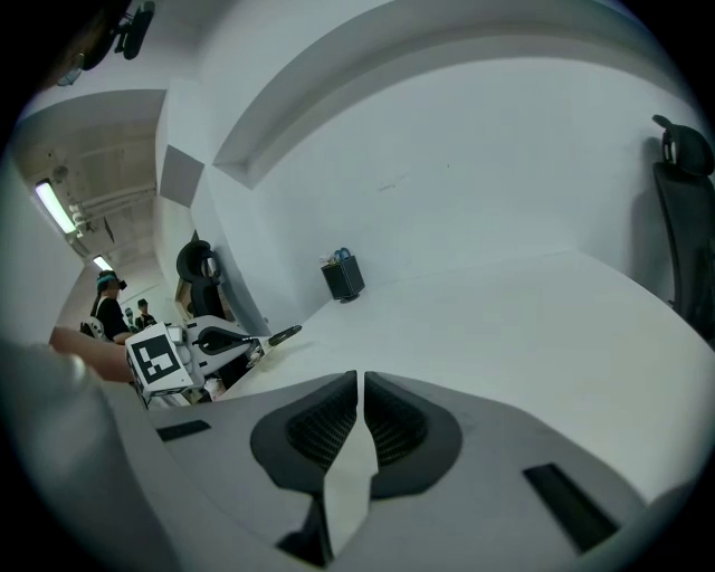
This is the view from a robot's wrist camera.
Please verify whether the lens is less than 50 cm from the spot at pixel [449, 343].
yes
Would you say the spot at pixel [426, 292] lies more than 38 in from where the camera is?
no
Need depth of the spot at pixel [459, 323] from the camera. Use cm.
Close to 27.0 cm.
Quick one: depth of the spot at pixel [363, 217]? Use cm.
About 53.5 cm.
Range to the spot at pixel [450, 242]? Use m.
Around 0.450 m.
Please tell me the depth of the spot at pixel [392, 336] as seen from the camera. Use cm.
It's 30.7 cm away.
